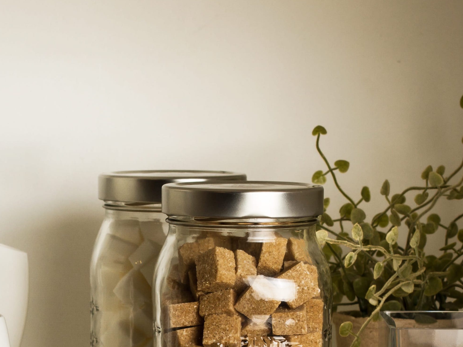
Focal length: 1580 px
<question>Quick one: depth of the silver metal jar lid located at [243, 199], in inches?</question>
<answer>About 31.9 inches from the camera.</answer>
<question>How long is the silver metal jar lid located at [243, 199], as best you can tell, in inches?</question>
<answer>Roughly 3.2 inches at its longest.</answer>
